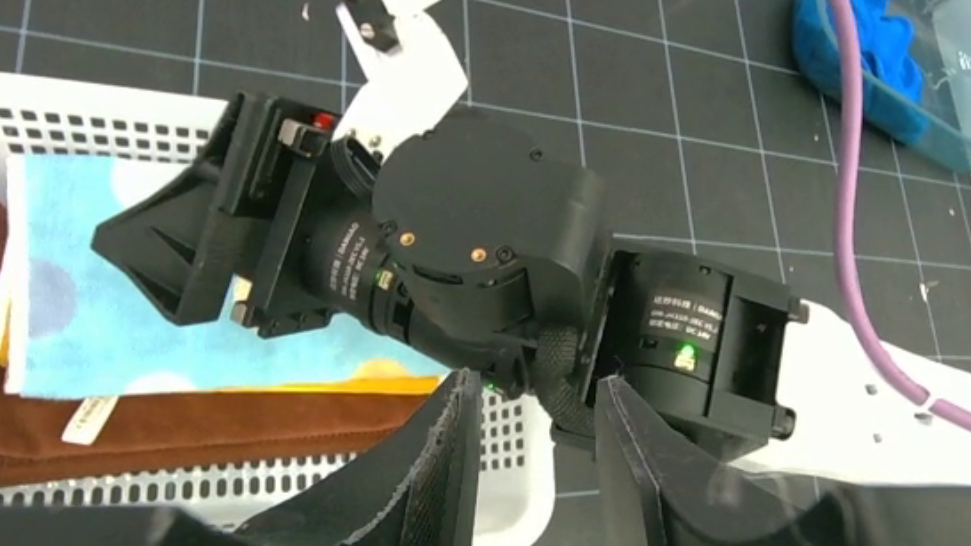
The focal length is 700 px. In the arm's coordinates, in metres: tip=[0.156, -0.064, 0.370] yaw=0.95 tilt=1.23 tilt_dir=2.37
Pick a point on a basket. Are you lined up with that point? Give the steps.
Basket: at (31, 114)
Spot straight below the gripper: (322, 488)
Error right in the picture ≈ -0.179 m
Error up in the picture ≈ 0.181 m
Picture right, in the arm's axes = (cos(yaw), sin(yaw)) = (cos(0.95), sin(0.95)) = (0.582, 0.813)
Picture up, in the arm's axes = (-sin(yaw), cos(yaw)) = (-0.813, 0.582)
Move = error right * picture right + error up * picture up = -0.179 * (0.582, 0.813) + 0.181 * (-0.813, 0.582) = (-0.251, -0.040) m
Target = tip + move = (0.156, -0.064) + (-0.251, -0.040) = (-0.095, -0.104) m
Length of the move = sqrt((-0.251)^2 + (-0.040)^2) = 0.254 m
Lined up (within 0.02 m)? 0.254 >= 0.02, so no
